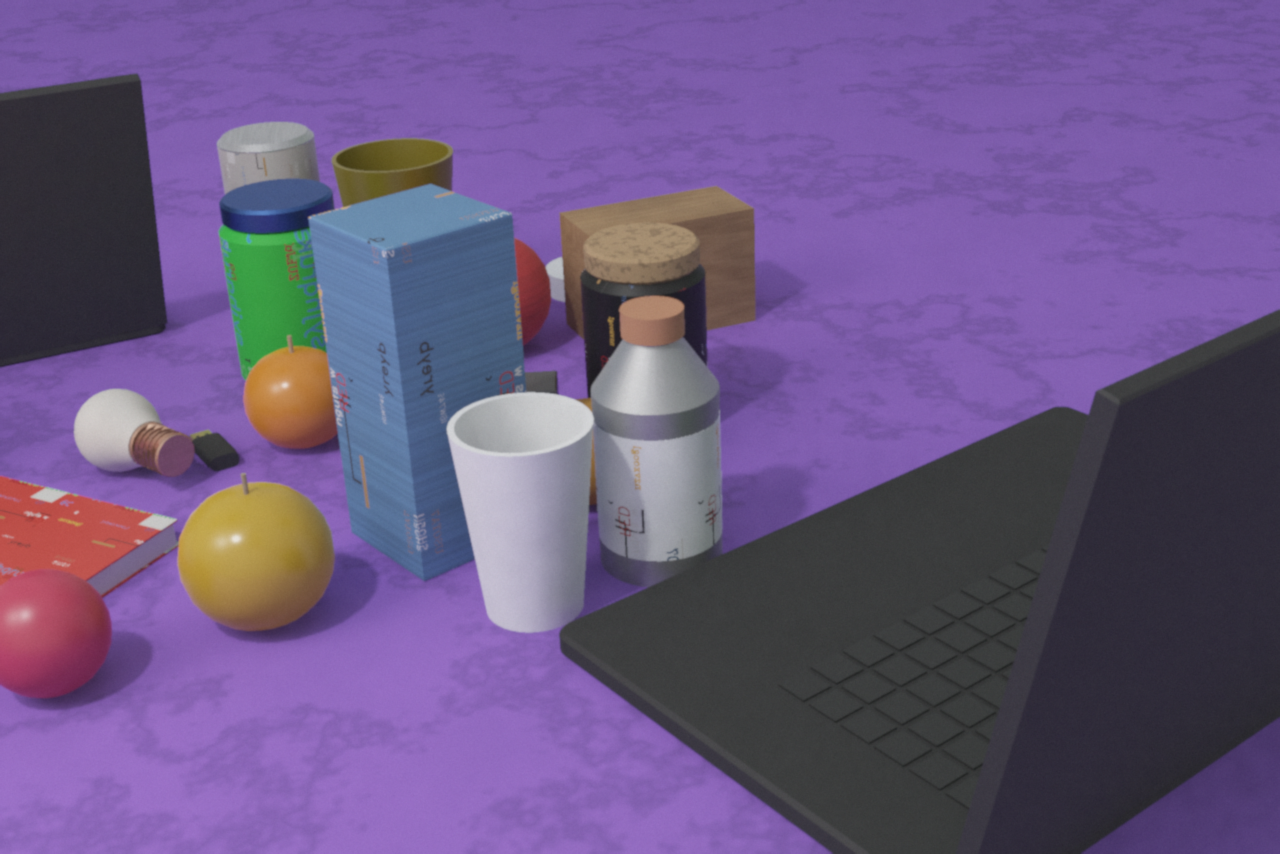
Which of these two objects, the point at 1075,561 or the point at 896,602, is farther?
the point at 896,602

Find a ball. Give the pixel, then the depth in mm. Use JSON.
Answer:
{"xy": [51, 633], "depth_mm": 682}

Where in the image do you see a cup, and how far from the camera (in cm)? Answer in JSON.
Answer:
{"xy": [526, 504], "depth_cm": 70.5}

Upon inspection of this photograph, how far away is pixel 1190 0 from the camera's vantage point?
195.5cm

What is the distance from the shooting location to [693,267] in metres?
0.881

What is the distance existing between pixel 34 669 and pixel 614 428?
0.903 ft

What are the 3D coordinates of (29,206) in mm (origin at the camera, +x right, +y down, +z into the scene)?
(-379, -137, 988)

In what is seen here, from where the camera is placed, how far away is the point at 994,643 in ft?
2.286

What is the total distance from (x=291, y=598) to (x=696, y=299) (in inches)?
11.37

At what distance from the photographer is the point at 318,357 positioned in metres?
0.912

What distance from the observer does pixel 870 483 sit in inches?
33.93

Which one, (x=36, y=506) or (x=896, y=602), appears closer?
(x=896, y=602)

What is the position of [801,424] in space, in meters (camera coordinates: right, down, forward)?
(0.094, -0.001, 0.931)

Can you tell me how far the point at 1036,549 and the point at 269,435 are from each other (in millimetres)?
429

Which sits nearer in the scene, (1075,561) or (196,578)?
(1075,561)

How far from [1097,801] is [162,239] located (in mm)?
944

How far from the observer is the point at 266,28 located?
6.663 feet

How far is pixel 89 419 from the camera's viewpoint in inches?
34.86

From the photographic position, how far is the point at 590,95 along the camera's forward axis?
1.652 meters
